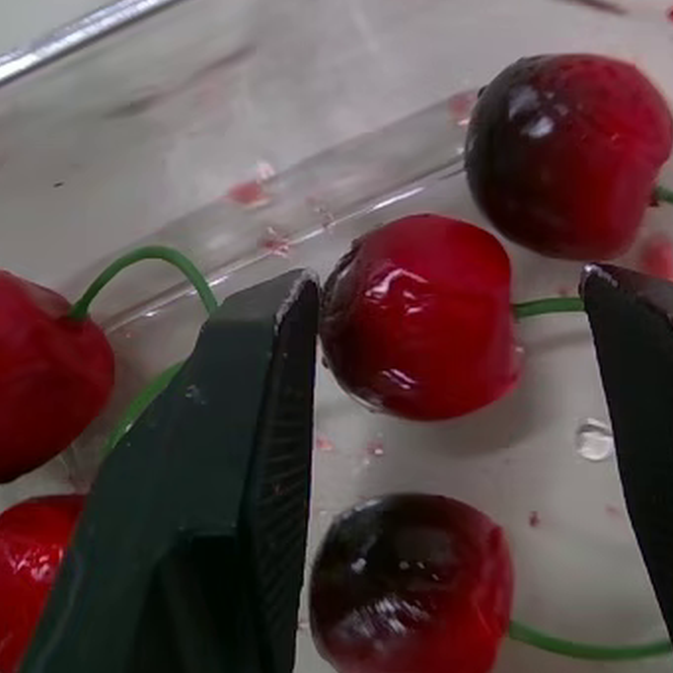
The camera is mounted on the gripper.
1. Exceeds 1 cm in width: the glossy red cherry at (569, 133)?
(1) No
(2) Yes
2
